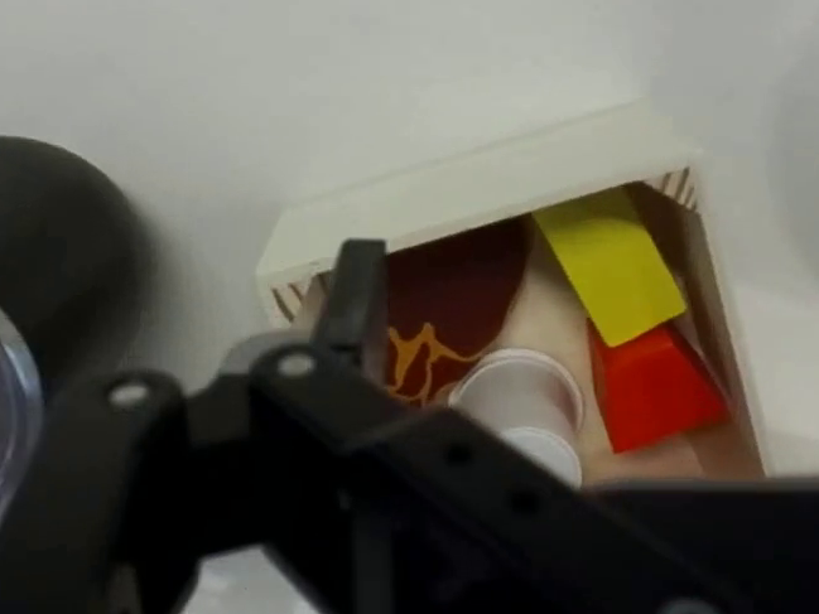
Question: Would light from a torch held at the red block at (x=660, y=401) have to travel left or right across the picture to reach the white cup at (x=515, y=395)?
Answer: Left

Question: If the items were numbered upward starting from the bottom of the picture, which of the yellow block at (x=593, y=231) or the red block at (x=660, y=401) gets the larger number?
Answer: The yellow block

